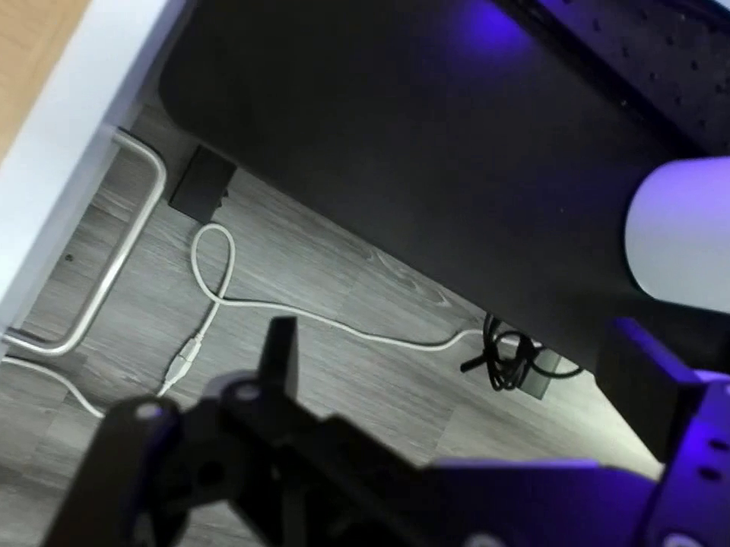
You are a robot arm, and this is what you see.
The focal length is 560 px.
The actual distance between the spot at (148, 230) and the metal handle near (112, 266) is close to 70cm.
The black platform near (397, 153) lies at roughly 29cm from the camera.
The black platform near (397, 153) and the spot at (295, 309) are 79cm apart.
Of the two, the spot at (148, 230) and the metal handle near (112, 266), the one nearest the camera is the metal handle near (112, 266).
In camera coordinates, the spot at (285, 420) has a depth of 10cm.
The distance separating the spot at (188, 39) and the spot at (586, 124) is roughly 23cm.
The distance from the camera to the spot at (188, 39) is 25cm.
